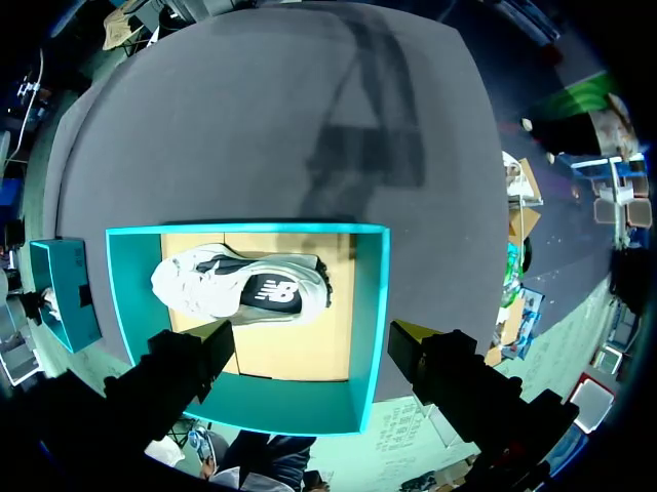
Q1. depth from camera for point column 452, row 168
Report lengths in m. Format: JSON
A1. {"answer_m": 0.334}

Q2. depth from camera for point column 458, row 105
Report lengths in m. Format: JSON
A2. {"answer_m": 0.321}

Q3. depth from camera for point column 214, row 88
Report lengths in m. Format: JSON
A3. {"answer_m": 0.310}

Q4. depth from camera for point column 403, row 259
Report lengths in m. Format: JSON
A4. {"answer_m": 0.346}

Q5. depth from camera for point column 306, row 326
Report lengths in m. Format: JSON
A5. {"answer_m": 0.350}

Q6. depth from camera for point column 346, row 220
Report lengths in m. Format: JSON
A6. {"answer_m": 0.339}

